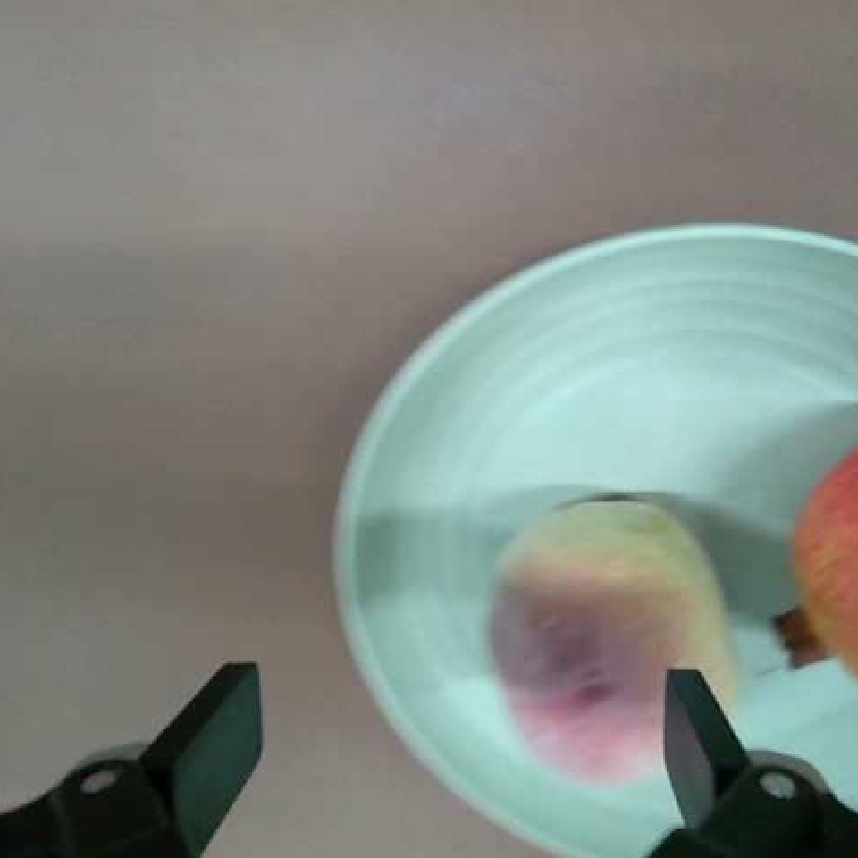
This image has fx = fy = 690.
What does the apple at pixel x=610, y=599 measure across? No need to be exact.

7 cm

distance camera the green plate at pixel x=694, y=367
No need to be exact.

20 cm

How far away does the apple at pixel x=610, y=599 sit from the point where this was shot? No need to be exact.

18 cm

